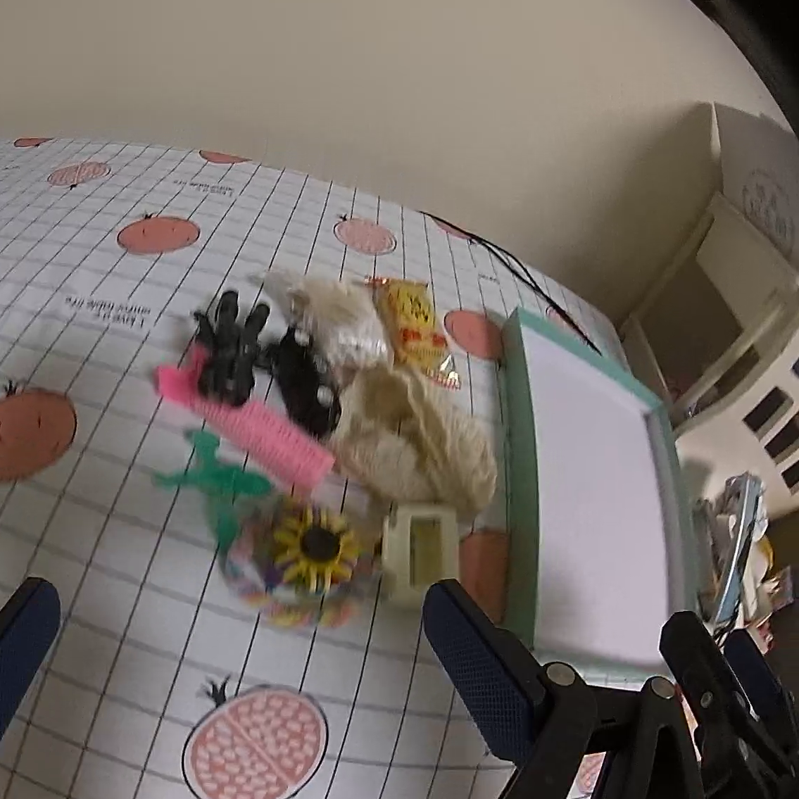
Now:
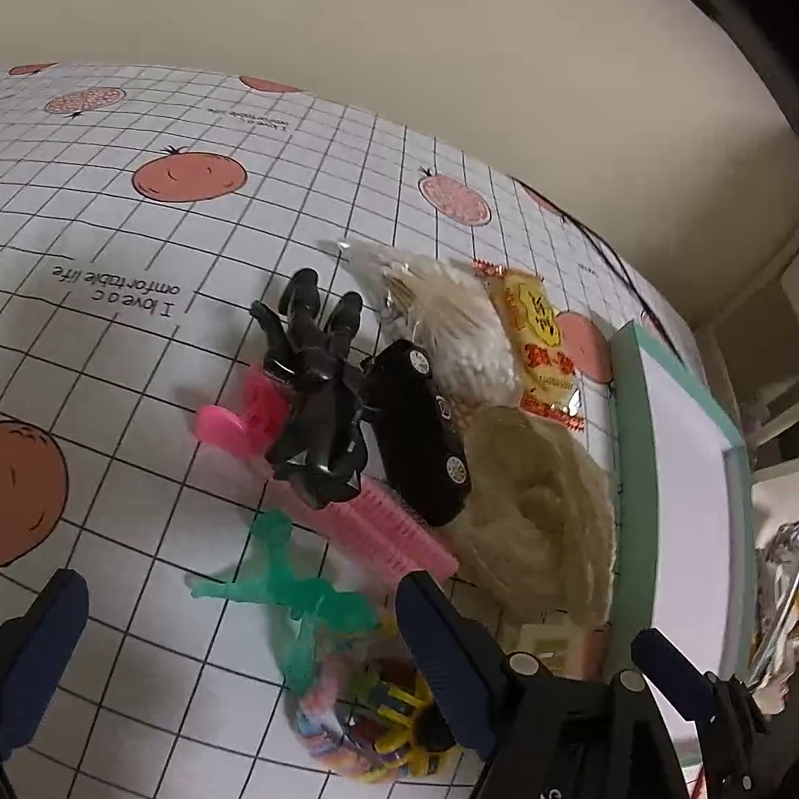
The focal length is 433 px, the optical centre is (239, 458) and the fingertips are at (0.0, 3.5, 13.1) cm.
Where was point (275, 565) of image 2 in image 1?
[208, 462]
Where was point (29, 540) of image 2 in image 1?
[48, 459]
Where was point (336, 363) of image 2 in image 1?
[240, 338]
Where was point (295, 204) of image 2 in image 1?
[233, 251]
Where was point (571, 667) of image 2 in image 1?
[447, 540]
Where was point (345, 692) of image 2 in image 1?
[259, 547]
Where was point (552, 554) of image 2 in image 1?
[417, 458]
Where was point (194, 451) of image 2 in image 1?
[158, 404]
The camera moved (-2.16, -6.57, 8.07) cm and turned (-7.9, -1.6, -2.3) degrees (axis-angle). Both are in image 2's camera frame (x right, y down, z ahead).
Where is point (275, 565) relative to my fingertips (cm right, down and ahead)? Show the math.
Match in image 1: (208, 462)
Lens distortion: small
Corrected for the turn = (208, 462) rotated by (7.9, 1.6, 2.3) degrees = (221, 401)
Parallax in y = 401 − 565 = -164 px
Pixels from centre = 401 − 458 = -57 px
Depth = (focal length × move down − pixels from centre × move ahead) ÷ parallax = (433 × (-6.57) − (-57) × 8.07) ÷ (-164) = (-2844.81 − (-459.99)) ÷ (-164) = -2384.82 ÷ (-164) = 14.5 cm
Right of the camera = (x − centre x) × depth ÷ focal length = (275 − 239) × 14.5 ÷ 433 = 1.2 cm
Down from the camera = (y − centre y) × depth ÷ focal length = (565 − 458) × 14.5 ÷ 433 = 3.6 cm
From the fingertips = (right, down, depth) − fingertips = (1.2, 3.6, 14.5) − (0.0, 3.5, 13.1) = (1.2, 0.1, 1.4) cm
If I closed now, would that point be between the fingertips? maybe
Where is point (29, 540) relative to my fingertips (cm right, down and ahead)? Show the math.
Match in image 1: (48, 459)
Lens distortion: large, but it mostly cancels out here
Corrected for the turn = (48, 459) rotated by (7.9, 1.6, 2.3) degrees = (62, 392)
Parallax in y = 392 − 540 = -148 px
Pixels from centre = 392 − 458 = -66 px
Depth = (focal length × move down − pixels from centre × move ahead) ÷ parallax = (433 × (-6.57) − (-66) × 8.07) ÷ (-148) = (-2844.81 − (-532.62)) ÷ (-148) = -2312.19 ÷ (-148) = 15.6 cm
Right of the camera ≈ -8.3 cm
Down from the camera ≈ 3.3 cm
From the fingertips = (right, down, depth) − fingertips = (-8.3, 3.3, 15.6) − (0.0, 3.5, 13.1) = (-8.3, -0.2, 2.5) cm
If I closed now, would that point be between the fingertips? no
